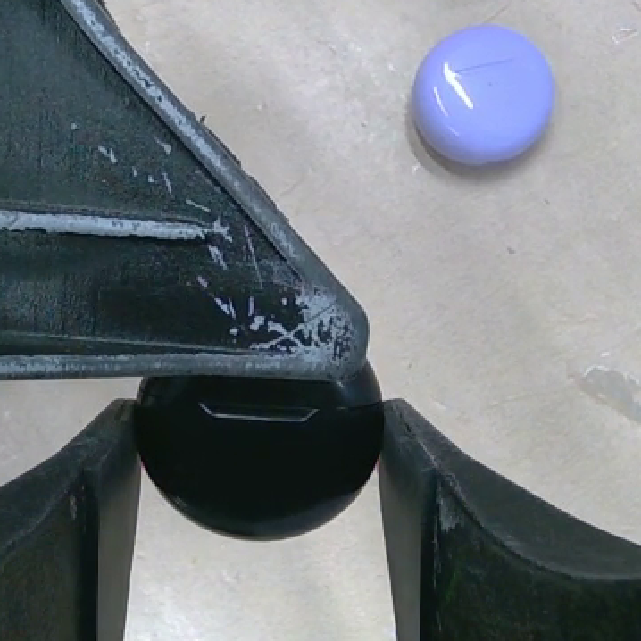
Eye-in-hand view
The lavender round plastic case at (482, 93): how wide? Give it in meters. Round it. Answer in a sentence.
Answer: Measured across, the lavender round plastic case at (482, 93) comes to 0.05 metres.
